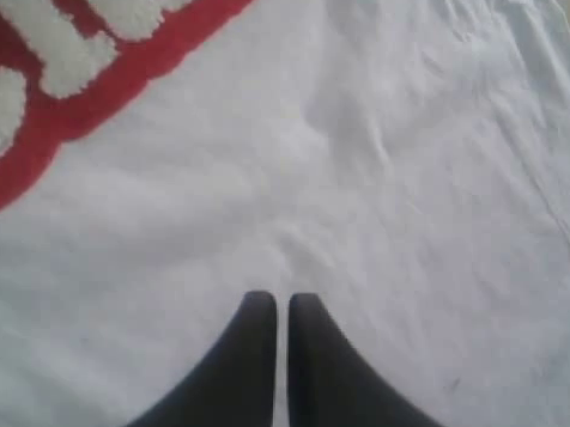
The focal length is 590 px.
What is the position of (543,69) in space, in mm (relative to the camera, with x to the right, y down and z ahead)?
(165, -92, 375)

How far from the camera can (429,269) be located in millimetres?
275

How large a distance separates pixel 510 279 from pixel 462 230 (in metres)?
0.047

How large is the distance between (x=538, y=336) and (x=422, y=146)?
132 mm

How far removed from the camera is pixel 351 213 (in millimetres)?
247

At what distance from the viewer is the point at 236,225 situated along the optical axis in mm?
208

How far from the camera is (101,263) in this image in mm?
175

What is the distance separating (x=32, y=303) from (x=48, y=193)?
30mm

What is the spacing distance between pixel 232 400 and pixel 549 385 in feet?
0.991

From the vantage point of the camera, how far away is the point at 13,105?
6.45 inches

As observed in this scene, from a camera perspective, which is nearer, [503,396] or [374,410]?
[374,410]

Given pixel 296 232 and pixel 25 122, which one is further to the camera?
pixel 296 232

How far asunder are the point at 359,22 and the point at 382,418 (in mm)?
223

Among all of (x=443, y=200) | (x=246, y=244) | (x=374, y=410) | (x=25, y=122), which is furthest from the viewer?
(x=443, y=200)

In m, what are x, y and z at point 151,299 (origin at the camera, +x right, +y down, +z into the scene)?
(-0.041, 0.027, 0.184)

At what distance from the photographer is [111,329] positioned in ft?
0.574

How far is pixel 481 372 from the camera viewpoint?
28.9cm

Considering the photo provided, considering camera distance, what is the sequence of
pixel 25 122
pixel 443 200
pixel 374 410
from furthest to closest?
pixel 443 200 > pixel 25 122 > pixel 374 410

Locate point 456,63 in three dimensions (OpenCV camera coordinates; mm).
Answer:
(91, -79, 311)

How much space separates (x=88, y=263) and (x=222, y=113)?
7.1 cm

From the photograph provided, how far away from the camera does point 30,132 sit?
0.166m

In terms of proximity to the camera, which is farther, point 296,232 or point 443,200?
point 443,200

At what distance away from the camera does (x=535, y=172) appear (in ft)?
1.152
